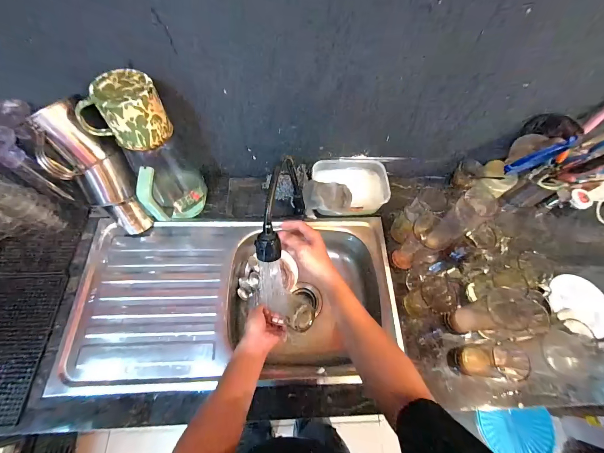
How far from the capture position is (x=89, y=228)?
29.41 inches

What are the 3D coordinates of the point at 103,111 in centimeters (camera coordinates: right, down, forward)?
(-32.7, -18.9, 45.8)

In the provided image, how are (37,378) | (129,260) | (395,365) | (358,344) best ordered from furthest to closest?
(129,260)
(37,378)
(358,344)
(395,365)

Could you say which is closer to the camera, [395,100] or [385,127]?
[395,100]

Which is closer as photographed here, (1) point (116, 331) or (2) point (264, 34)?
(2) point (264, 34)

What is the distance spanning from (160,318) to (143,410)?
176mm

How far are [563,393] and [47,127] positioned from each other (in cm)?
120.2

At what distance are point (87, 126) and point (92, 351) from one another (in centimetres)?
46.1

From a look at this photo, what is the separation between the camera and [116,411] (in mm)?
550

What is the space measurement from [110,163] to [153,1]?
313 mm

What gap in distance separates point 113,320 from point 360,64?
0.74m

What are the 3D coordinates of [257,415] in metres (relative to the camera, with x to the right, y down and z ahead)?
(-0.092, 0.389, 0.573)

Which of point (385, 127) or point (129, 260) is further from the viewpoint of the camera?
point (129, 260)

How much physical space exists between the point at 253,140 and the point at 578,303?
3.179ft

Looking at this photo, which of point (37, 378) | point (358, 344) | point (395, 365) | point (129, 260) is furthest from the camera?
point (129, 260)

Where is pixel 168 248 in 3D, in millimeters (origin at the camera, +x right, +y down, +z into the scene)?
(-399, 65, 829)

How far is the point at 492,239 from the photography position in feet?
2.21

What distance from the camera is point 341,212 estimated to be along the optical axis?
67.2 cm

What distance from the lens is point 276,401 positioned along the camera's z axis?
23.12 inches

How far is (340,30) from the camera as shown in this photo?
0.48 meters

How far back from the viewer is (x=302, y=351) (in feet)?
2.09

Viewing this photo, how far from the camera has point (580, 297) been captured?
0.75 metres

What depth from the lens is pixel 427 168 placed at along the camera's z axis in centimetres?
83.6
